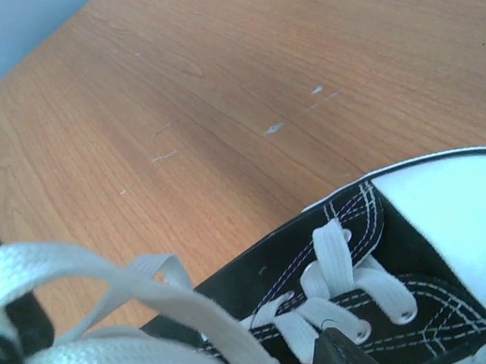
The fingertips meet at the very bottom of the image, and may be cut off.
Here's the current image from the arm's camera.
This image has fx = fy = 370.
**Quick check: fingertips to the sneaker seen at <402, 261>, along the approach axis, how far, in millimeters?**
The sneaker seen at <402, 261>: 39 mm.

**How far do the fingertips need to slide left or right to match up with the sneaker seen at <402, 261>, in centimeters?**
6.3 cm right, more or less.

